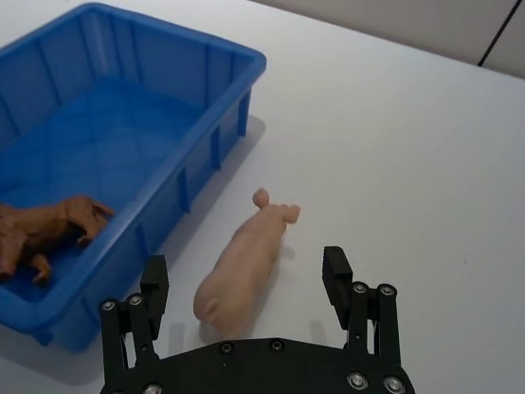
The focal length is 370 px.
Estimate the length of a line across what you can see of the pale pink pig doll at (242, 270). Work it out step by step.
True span ≈ 8.2 cm
Edge pixels: (213, 332), (274, 204)
Apparent span = √((274 − 213)² + (332 − 204)²) = 142 px
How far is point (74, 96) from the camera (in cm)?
34.4
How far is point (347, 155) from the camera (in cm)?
32.5
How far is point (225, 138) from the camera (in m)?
0.291
